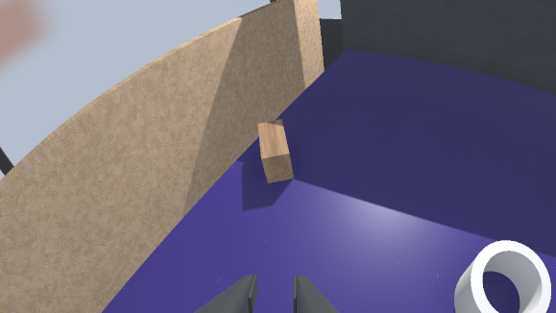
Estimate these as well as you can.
Q1. Which is at a greater distance from the camera, the block @ (275,152) or the spot at (255,127)?
A1. It's the spot at (255,127).

Q2. Need the farther of the spot at (554,73) and the spot at (347,268) from the camera.
A2. The spot at (554,73), it's more distant.

Q3. Find which of the spot at (419,157) and the spot at (444,94) lies farther from the camera.
A3. The spot at (444,94) is further away.

Q4. Distance of the spot at (554,73) relative to the block @ (275,152)? No need to be exact.
A4. About 74 centimeters apart.

Q5. Tell me the distance from the viewpoint to the spot at (322,152). No need to be exact.
A5. 45 centimeters from the camera.

Q6. Using depth, how far is the spot at (322,152) from the spot at (255,127)? No need to be exact.
A6. Straight line: 25 centimeters.

Q7. Where along the depth axis is the spot at (460,121), counting from the camera? No need to be exact.
A7. Close to 45 centimeters.

